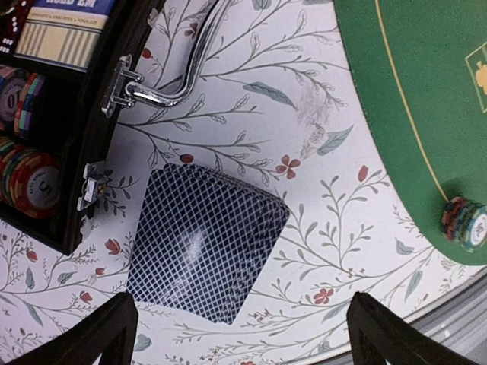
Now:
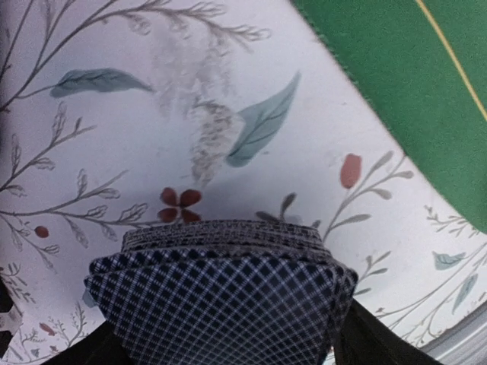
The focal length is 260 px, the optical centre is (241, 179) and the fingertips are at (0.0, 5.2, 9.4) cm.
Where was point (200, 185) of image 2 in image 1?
[301, 159]
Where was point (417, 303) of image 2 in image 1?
[383, 276]
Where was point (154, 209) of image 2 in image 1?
[275, 164]
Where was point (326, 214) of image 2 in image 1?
[349, 191]
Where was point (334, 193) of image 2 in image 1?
[354, 181]
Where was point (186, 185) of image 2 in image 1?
[295, 156]
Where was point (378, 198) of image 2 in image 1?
[372, 191]
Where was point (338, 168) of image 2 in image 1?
[358, 170]
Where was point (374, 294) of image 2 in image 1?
[361, 254]
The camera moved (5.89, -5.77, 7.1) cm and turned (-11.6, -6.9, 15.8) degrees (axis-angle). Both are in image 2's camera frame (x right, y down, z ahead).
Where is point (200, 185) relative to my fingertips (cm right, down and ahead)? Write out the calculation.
In image 1: (301, 159)
Lens distortion: small
Corrected for the turn = (301, 159) rotated by (11.6, 6.9, -15.8) degrees = (322, 82)
Shift in x = 322 − 200 = 122 px
Pixels from centre = 322 − 241 = 81 px
Depth = (focal length × move right − pixels from centre × move ahead) ÷ shift = (260 × 5.89 − 81 × 7.1) ÷ 122 = (1531.4 − 575.1) ÷ 122 = 956.3 ÷ 122 = 7.8 cm
Right of the camera = (x − centre x) × depth ÷ focal length = (200 − 241) × 7.8 ÷ 260 = -1.2 cm
Down from the camera = (y − centre y) × depth ÷ focal length = (185 − 179) × 7.8 ÷ 260 = 0.2 cm
Offset = (right, down, depth) − fingertips = (-1.2, 0.2, 7.8) − (0.0, 5.2, 9.4) = (-1.2, -5.0, -1.6) cm
If I closed now, would that point be between the fingertips? no
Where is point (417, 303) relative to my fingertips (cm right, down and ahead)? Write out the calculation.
In image 1: (383, 276)
Lens distortion: too large to triangulate
Depth by eye ≈ 10.2 cm
Right of the camera ≈ 9.1 cm
Down from the camera ≈ 6.4 cm
Offset = (right, down, depth) − fingertips = (9.1, 6.4, 10.2) − (0.0, 5.2, 9.4) = (9.1, 1.2, 0.8) cm
If I closed now, would that point be between the fingertips? no
